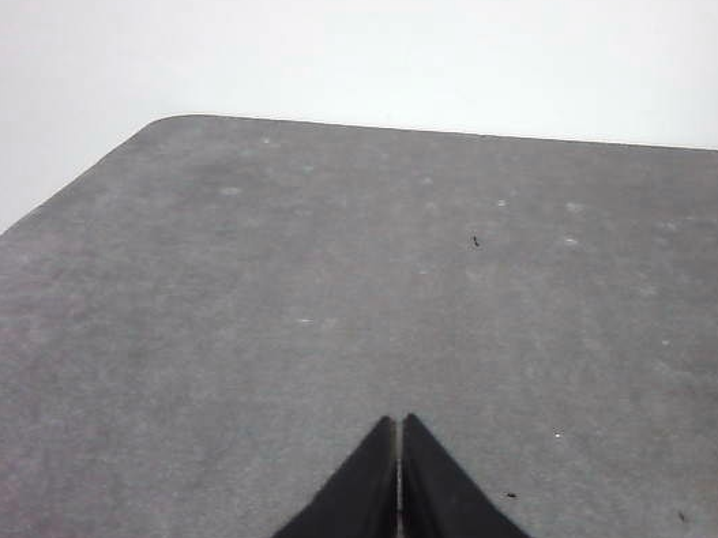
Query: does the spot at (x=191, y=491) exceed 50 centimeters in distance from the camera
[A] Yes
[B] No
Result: B
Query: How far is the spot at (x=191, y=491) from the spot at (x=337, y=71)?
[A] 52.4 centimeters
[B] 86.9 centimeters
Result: A
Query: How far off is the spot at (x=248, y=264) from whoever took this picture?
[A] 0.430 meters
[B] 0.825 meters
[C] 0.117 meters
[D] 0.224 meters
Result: A
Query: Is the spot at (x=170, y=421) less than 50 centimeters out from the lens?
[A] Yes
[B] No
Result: A
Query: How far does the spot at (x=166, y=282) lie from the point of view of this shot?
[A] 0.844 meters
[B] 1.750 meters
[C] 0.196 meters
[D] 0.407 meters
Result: D
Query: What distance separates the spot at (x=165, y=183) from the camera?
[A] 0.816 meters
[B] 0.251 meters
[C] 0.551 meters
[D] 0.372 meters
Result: C
